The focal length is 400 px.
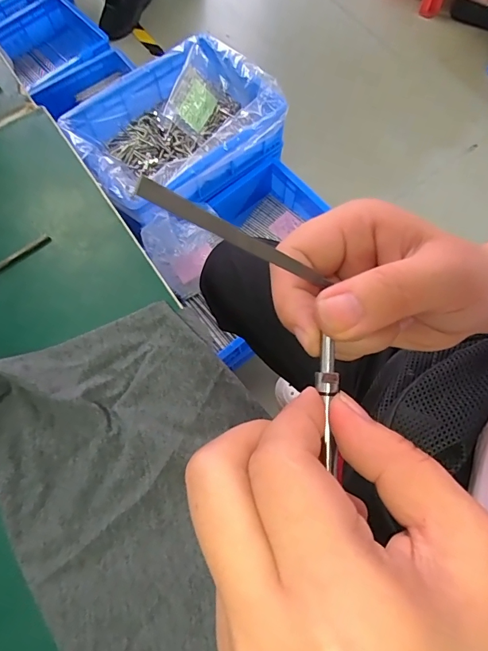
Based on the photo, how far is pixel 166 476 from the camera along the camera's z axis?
217mm

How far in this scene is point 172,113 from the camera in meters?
0.84

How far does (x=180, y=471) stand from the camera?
219mm

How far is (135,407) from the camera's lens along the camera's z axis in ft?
0.75

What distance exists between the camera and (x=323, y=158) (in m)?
1.20

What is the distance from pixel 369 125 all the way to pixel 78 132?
2.836 feet

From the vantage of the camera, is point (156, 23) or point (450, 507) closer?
point (450, 507)

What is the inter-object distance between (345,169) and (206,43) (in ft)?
1.79

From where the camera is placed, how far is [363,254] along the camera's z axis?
0.16m

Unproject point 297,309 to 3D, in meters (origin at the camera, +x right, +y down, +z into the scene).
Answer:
(0.019, -0.006, 0.144)

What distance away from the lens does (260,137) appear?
32.79 inches

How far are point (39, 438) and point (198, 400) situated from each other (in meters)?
0.09

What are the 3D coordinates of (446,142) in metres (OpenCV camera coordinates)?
(0.607, -0.547, 1.191)

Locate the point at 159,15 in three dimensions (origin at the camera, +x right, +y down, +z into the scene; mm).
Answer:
(-275, -1016, 1303)

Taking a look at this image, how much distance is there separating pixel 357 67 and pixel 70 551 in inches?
58.20

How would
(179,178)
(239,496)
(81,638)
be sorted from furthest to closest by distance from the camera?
(179,178) → (81,638) → (239,496)

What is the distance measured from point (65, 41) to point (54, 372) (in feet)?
4.56

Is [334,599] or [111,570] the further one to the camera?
[111,570]

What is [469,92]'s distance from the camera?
3.957 ft

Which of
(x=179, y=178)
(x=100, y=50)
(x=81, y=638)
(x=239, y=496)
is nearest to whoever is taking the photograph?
(x=239, y=496)

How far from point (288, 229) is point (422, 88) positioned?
28.94 inches

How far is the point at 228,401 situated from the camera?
0.23 m

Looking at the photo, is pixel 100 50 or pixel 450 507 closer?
pixel 450 507
